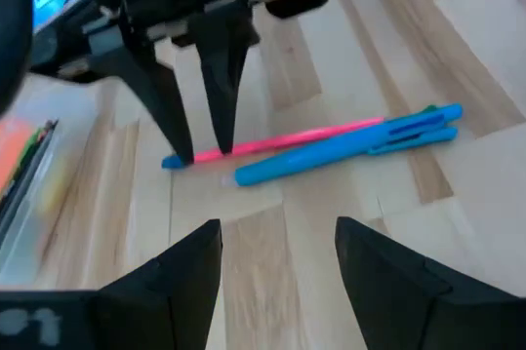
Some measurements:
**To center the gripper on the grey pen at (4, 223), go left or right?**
Pretty sure it's left.

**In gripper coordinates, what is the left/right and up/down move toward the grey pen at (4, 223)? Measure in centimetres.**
Go 24.8 cm left and 8.7 cm down.

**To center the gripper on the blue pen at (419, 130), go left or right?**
Pretty sure it's right.

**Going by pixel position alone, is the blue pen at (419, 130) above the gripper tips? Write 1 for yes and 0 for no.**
1.

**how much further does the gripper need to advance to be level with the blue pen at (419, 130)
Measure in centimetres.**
6.8 cm along the approach axis.

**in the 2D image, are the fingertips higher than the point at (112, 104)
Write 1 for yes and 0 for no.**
0.

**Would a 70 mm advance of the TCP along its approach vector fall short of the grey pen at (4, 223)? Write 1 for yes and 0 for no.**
1

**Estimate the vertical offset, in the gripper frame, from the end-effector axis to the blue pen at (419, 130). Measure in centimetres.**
Go 2.3 cm up.

